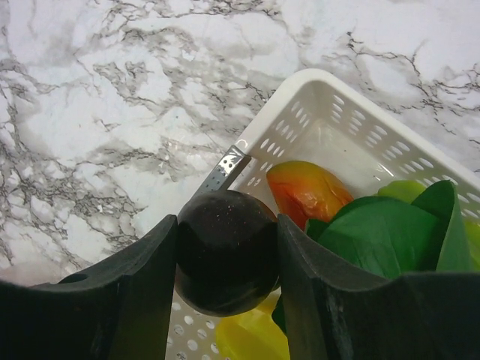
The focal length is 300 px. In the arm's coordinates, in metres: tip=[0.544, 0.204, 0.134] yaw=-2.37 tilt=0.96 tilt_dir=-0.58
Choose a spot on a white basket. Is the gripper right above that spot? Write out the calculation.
White basket: pixel (316, 120)
Where the gripper would land: (229, 220)
Gap right in the image ≈ 0.039 m
Gap up in the image ≈ 0.073 m
Image right, in the arm's axes = (cos(yaw), sin(yaw)) = (cos(-2.37), sin(-2.37)) = (-0.717, -0.697)
Image up, in the arm's axes = (-sin(yaw), cos(yaw)) = (0.697, -0.717)
Move = gap right × image right + gap up × image up = 0.039 × (-0.717, -0.697) + 0.073 × (0.697, -0.717) = (0.023, -0.080) m
Target = tip + move = (0.544, 0.204) + (0.023, -0.080) = (0.567, 0.124) m
Length of the move = √(0.023² + (-0.080)²) = 0.083 m
Lined up (within 0.02 m)? 0.083 ≥ 0.02, so no
